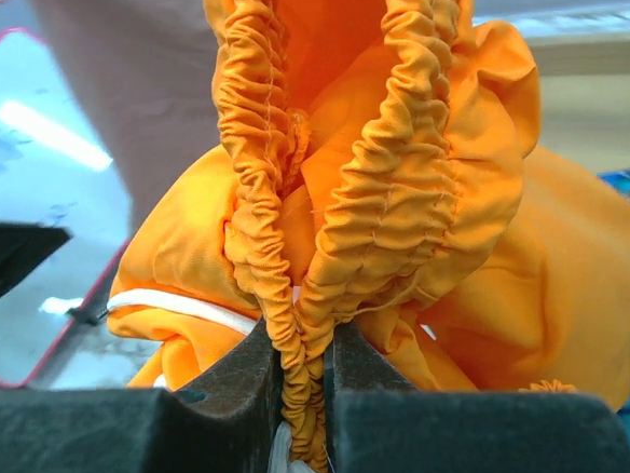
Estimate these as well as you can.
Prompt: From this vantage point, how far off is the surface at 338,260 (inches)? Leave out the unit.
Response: 4.1

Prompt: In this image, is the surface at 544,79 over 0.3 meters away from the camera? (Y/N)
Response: Y.

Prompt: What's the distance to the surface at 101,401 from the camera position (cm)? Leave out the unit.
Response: 3.4

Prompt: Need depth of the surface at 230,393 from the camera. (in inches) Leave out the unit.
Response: 3.0

